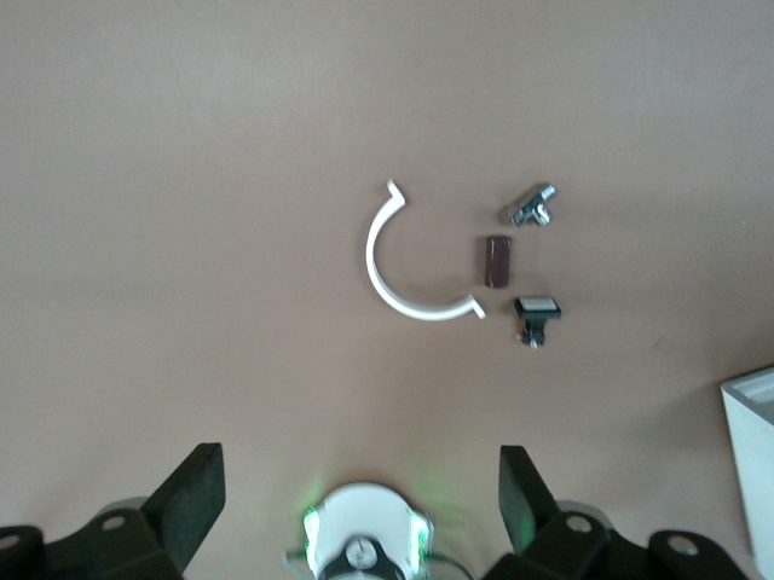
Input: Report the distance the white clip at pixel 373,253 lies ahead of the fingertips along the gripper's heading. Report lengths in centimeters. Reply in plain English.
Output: Projected onto the approach axis, the distance from the fingertips to the white clip at pixel 373,253 comes to 42.2 centimeters.
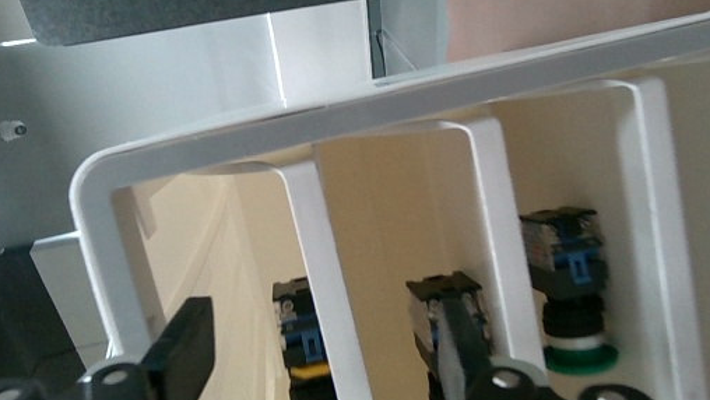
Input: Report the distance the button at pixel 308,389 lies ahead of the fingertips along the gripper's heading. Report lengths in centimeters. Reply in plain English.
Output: Projected onto the approach axis, the distance from the fingertips to the button at pixel 308,389 comes to 8.5 centimeters.
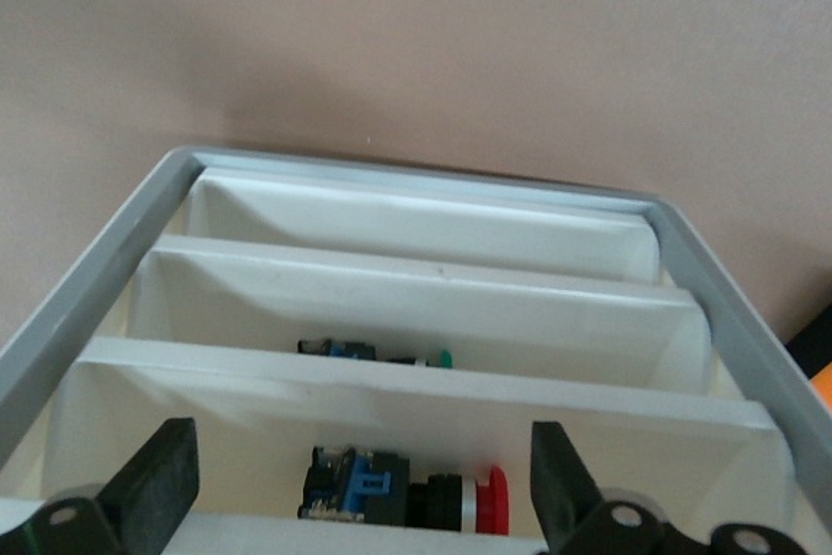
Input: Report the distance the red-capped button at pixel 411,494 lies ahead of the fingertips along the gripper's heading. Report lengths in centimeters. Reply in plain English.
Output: Projected onto the approach axis, the distance from the fingertips to the red-capped button at pixel 411,494 comes to 4.9 centimeters.
